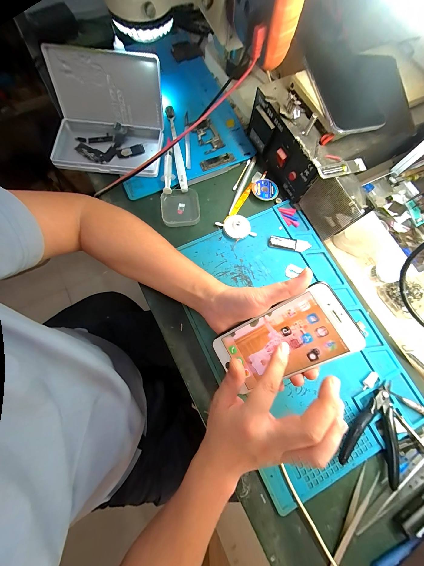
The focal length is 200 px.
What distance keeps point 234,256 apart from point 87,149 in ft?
1.080

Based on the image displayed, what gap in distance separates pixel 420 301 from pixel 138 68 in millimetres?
582

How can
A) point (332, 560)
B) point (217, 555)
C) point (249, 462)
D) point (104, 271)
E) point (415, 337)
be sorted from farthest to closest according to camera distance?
point (104, 271) > point (217, 555) > point (415, 337) > point (332, 560) > point (249, 462)

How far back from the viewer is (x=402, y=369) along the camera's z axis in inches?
11.37

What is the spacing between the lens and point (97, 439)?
11.53 inches

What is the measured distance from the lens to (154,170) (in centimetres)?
33.7

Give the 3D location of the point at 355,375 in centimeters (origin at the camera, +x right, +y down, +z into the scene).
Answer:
(20.6, 13.3, 28.7)

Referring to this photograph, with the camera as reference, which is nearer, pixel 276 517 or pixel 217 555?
pixel 276 517

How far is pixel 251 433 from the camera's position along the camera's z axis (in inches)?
7.36

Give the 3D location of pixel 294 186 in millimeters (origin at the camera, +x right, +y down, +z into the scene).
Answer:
(133, -155, 321)

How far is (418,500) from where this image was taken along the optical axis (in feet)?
0.814

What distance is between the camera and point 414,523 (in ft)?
0.783

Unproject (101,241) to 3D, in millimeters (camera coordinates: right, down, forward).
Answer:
(-143, -53, 259)

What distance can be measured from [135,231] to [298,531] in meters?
0.425

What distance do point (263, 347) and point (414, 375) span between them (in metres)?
0.245

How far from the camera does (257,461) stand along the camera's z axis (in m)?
0.199

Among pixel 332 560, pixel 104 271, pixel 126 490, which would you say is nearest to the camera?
pixel 332 560

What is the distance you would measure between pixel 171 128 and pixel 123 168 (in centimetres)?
11.7

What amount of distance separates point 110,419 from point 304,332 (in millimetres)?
318

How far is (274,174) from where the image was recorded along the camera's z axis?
1.148ft

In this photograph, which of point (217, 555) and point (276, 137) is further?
point (217, 555)

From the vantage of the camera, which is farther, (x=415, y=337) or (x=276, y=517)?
(x=415, y=337)

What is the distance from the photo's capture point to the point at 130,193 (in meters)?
0.344
